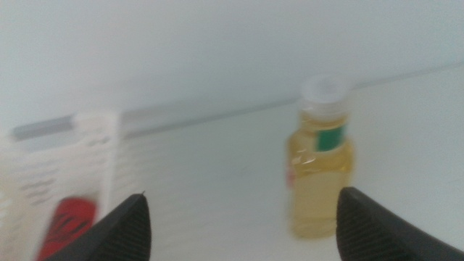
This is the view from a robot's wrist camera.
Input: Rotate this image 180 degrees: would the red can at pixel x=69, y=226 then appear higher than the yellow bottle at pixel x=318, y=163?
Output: Yes
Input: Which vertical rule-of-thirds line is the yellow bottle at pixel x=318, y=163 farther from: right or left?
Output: Left
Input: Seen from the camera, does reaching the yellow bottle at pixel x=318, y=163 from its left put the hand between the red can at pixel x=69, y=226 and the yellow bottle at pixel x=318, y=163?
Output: Yes
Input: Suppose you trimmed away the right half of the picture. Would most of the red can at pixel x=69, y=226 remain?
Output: Yes
